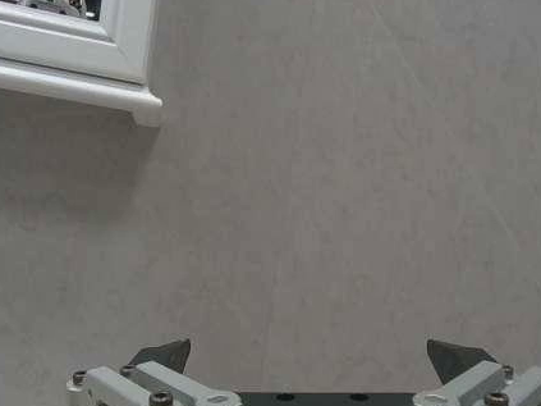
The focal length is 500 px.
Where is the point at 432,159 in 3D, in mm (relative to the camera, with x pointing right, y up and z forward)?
(215, 57, 656)

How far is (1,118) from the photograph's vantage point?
553 millimetres

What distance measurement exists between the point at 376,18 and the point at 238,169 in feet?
0.857

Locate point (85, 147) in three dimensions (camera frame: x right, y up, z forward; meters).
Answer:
(-0.209, 0.062, 0.571)

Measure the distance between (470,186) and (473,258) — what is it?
0.323 ft

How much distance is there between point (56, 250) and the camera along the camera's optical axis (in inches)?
22.24

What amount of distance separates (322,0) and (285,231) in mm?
288

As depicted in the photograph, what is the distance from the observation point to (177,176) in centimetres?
59.3

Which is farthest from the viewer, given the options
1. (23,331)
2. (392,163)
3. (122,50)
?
(392,163)

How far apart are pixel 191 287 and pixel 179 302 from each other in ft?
0.075

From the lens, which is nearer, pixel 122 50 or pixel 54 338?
pixel 122 50

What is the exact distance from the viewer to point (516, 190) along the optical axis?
26.77 inches

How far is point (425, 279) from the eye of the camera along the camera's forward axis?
25.79 inches

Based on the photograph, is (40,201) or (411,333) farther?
(411,333)

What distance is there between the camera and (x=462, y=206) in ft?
2.180

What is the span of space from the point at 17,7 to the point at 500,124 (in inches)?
23.08

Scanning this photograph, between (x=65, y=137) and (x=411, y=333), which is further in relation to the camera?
(x=411, y=333)

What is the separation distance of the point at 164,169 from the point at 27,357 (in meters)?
0.265

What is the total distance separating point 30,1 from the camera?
1.608ft

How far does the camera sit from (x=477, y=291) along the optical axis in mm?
670

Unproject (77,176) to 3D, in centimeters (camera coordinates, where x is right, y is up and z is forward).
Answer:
(-21.8, 3.0, 56.9)

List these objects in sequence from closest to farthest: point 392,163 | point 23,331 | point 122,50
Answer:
point 122,50 → point 23,331 → point 392,163

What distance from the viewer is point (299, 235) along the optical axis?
2.044 ft
